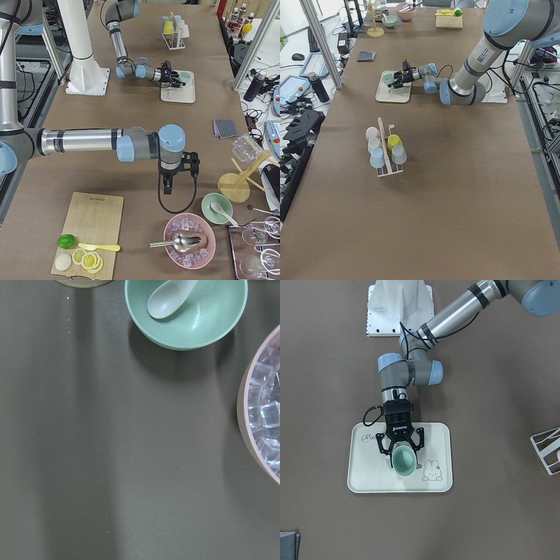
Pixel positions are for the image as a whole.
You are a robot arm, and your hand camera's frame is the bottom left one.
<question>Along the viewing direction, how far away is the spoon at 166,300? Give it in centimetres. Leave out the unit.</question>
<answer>34.4</answer>
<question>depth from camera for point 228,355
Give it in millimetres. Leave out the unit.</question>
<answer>353</answer>
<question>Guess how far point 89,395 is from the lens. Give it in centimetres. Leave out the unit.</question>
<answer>34.7</answer>
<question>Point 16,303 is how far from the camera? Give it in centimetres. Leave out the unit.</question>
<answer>35.2</answer>
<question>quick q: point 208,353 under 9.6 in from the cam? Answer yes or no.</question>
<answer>no</answer>
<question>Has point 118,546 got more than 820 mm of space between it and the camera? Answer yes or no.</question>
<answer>no</answer>
